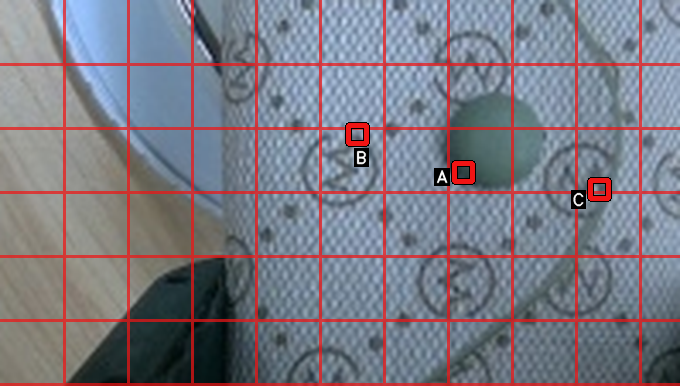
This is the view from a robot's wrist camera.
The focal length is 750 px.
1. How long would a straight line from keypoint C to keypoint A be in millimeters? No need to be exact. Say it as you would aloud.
sixteen millimetres
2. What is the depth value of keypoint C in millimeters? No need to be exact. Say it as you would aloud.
eighty-two millimetres
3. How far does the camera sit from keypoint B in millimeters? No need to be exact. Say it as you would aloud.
eighty-four millimetres
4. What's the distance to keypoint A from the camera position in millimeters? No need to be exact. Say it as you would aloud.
eighty-two millimetres
